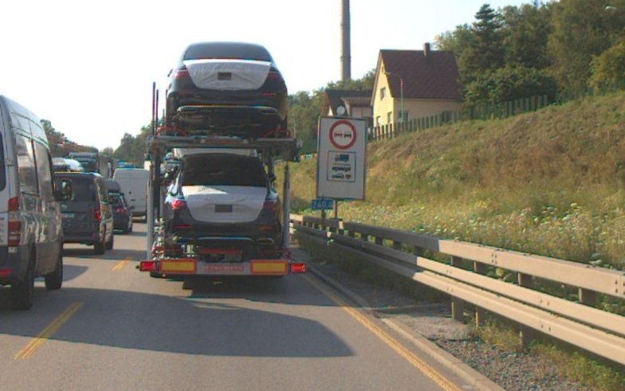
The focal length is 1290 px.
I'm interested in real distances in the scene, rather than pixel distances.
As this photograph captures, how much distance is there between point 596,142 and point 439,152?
24.6 m

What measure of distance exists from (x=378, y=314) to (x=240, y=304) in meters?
2.18

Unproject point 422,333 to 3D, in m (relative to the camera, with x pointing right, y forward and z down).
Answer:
(1.16, 13.72, 1.39)

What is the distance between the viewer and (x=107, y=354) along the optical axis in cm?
1196

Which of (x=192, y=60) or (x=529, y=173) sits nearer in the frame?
(x=192, y=60)

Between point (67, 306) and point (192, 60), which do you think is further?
point (192, 60)

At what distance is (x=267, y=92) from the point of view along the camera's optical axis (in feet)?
62.3

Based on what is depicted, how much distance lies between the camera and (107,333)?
544 inches

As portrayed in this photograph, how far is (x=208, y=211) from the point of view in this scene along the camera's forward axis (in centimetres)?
1889

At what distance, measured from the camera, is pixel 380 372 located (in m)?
11.1

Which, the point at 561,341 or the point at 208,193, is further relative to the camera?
the point at 208,193

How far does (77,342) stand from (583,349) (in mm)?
5281

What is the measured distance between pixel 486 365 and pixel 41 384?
3946mm

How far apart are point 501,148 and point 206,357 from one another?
59.6m

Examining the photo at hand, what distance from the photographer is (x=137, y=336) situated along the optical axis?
13576 mm

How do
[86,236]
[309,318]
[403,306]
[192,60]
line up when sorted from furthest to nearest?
[86,236] → [192,60] → [403,306] → [309,318]

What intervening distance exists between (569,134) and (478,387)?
51605 millimetres

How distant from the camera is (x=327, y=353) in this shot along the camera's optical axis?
12.4 meters

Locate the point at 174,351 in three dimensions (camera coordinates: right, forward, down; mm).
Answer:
(-1336, 12433, 1442)

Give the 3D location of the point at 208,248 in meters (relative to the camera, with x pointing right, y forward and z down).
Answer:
(-1.67, 20.68, 0.81)

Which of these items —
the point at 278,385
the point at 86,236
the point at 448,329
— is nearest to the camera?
the point at 278,385

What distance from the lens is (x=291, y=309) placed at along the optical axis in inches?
670

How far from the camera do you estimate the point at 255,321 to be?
15.3m
